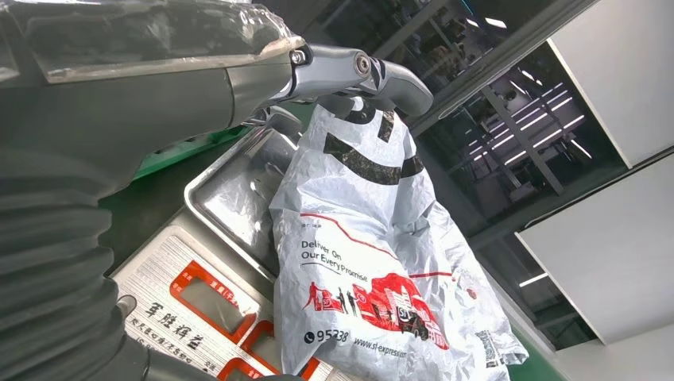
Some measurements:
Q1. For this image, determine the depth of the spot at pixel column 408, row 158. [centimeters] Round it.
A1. About 42 cm.

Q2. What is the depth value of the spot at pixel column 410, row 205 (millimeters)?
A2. The depth is 440 mm.

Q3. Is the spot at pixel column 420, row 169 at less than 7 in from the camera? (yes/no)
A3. No.

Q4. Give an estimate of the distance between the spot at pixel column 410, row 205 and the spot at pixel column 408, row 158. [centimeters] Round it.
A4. Estimated: 6 cm.

